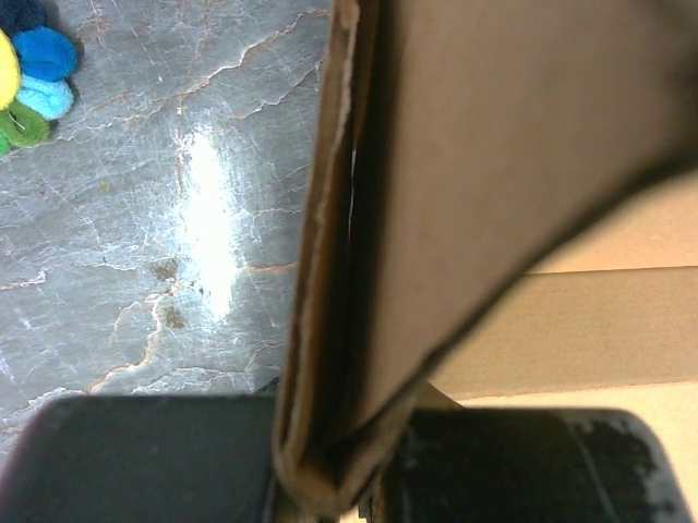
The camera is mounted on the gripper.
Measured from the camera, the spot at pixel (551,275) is 22.1 cm away.
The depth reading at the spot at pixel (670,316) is 22.4 cm.
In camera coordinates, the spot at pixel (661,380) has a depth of 22.1 cm.
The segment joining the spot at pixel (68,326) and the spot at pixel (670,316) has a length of 30.8 cm.
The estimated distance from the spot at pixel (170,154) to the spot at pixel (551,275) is 19.5 cm.
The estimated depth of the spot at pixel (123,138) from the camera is 18.6 cm.
